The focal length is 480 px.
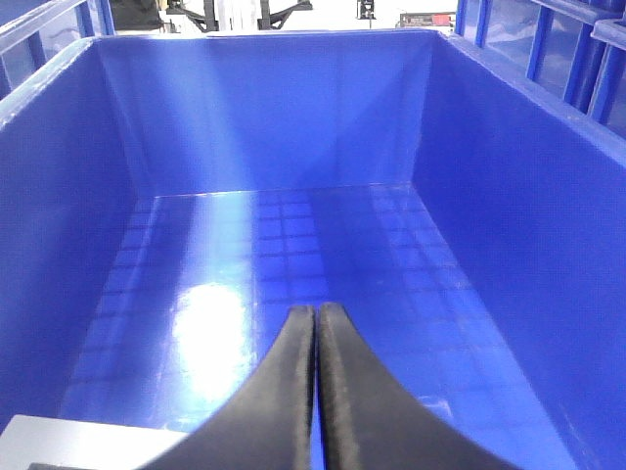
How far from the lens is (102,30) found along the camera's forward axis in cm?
80.8

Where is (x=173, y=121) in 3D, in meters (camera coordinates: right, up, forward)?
(-0.141, 0.100, 0.499)

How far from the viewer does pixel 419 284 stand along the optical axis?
42.2 centimetres

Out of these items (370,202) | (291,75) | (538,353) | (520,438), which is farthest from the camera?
(370,202)

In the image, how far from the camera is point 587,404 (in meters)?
0.275

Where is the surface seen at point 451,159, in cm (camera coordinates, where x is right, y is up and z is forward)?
(13.0, 5.6, 45.0)

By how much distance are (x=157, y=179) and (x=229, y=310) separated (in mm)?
208

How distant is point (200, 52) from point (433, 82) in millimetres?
231

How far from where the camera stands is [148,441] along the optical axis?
0.697 feet

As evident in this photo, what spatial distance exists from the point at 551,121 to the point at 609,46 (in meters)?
0.258

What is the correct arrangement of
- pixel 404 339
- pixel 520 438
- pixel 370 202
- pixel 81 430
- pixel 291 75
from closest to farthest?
1. pixel 81 430
2. pixel 520 438
3. pixel 404 339
4. pixel 291 75
5. pixel 370 202

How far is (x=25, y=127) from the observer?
31.2 centimetres

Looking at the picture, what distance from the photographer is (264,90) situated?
0.491 metres

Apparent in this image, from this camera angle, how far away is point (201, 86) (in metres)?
0.482

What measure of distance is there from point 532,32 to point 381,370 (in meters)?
0.715

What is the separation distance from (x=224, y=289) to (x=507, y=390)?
23.1 cm

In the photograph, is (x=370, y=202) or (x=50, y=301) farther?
(x=370, y=202)

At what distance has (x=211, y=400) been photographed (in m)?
0.325

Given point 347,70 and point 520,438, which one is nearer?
point 520,438

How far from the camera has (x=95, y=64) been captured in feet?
1.457

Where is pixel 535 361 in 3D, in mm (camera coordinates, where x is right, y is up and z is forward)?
(149, -95, 325)

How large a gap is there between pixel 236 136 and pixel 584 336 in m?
0.369
